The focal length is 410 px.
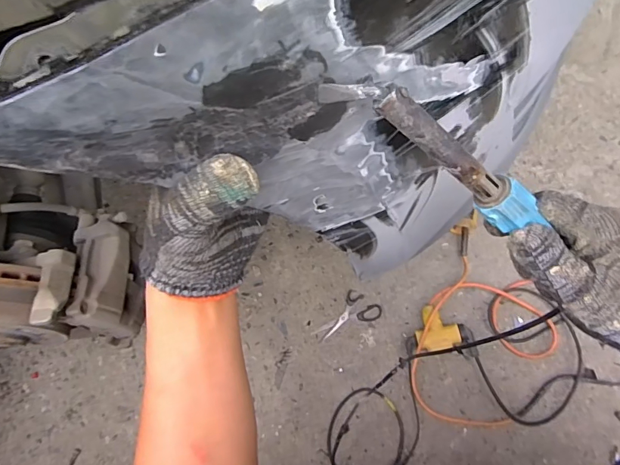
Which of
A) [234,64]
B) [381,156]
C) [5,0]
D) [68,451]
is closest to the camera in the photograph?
[234,64]

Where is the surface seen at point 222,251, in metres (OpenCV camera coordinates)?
(-0.052, 0.011, 0.243)

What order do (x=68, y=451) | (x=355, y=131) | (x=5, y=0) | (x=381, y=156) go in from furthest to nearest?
(x=68, y=451) → (x=5, y=0) → (x=381, y=156) → (x=355, y=131)

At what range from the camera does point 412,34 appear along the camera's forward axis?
207 millimetres

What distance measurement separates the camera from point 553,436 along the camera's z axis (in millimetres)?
707

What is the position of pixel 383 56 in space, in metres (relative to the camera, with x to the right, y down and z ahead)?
(0.037, -0.090, 0.206)

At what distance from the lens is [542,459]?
69.5 cm

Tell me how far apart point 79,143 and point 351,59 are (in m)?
0.128

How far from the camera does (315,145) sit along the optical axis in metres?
0.220

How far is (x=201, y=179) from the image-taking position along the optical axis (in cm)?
19.4

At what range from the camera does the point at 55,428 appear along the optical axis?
2.415ft

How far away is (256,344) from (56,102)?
2.350ft

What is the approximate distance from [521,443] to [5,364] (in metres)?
0.960

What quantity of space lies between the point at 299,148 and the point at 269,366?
0.665 m

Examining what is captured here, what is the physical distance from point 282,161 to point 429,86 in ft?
0.330

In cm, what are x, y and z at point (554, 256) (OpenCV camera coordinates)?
(14.8, 1.5, 24.6)

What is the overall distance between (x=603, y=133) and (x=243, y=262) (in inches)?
40.22

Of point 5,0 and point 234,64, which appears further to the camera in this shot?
point 5,0

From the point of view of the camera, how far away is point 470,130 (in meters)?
0.307

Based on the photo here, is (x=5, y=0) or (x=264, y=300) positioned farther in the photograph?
(x=264, y=300)

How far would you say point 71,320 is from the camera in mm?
463

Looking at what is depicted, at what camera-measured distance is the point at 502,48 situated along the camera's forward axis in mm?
258
